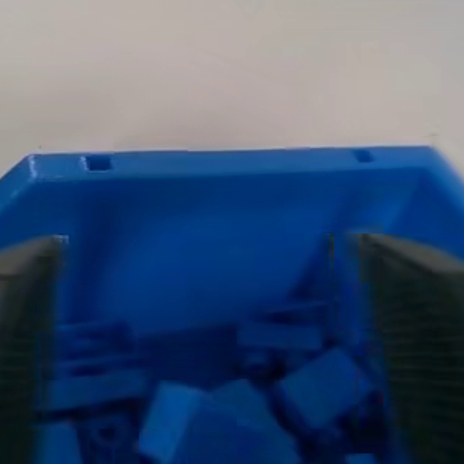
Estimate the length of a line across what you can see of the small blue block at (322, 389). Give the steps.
Real size ~ 2.2 cm
Edge pixels: (307, 363), (340, 418)
Size in the image = sqrt((340 - 307)**2 + (418 - 363)**2) = 64 px
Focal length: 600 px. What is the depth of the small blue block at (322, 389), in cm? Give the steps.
Distance = focal length * real size / size in the image = 600 * 2.2 / 64 = 20.6 cm
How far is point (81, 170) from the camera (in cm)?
16.5
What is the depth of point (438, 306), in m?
0.08
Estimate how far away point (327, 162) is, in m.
0.20
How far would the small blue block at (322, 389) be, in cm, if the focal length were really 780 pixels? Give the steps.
Distance = focal length * real size / size in the image = 780 * 2.2 / 64 = 26.8 cm
